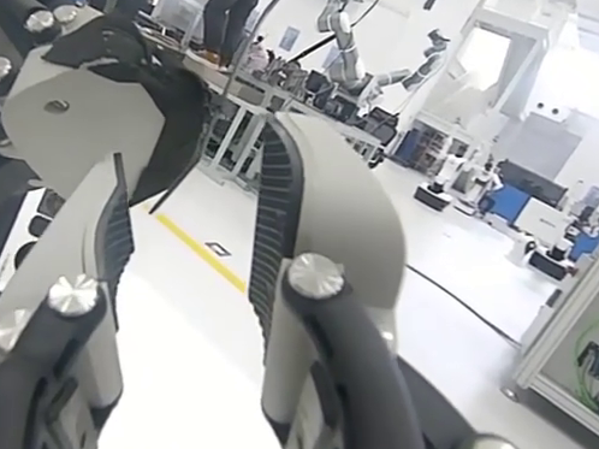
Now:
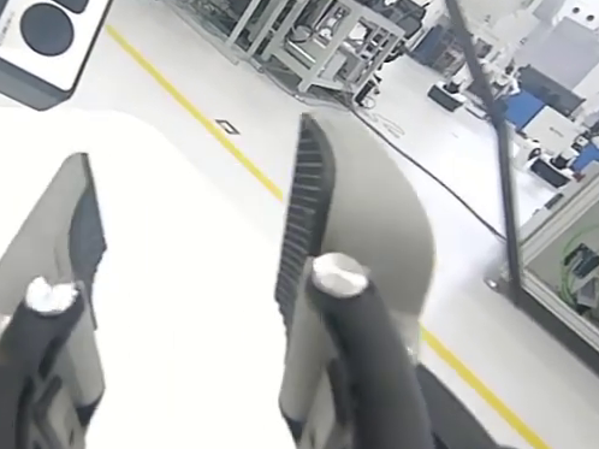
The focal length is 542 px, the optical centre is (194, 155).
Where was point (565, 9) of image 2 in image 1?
[530, 105]
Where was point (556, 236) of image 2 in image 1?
[563, 335]
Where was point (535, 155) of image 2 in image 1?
[531, 249]
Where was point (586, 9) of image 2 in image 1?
[549, 103]
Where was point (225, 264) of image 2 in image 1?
[212, 413]
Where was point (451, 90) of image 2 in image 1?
[436, 190]
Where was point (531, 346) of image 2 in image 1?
out of view
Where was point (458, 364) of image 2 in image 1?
out of view
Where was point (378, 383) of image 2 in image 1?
on the gripper
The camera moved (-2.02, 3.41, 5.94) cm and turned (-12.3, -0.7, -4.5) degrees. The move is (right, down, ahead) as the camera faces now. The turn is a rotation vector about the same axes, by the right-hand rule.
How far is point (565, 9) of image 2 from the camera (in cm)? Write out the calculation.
Match in image 1: (530, 105)
Lens distortion: small
Without the rotation = (530, 105) rotated by (12.3, 0.7, 4.5) degrees = (560, 11)
Parallax in x = 560 - 565 = -5 px, too small to triangulate
Depth by eye ≈ 599.8 cm
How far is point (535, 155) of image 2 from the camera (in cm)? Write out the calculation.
Match in image 1: (531, 249)
Lens distortion: small
Without the rotation = (531, 249) rotated by (12.3, 0.7, 4.5) degrees = (530, 158)
Parallax in x = 530 - 535 = -5 px, too small to triangulate
Depth by eye ≈ 560.1 cm
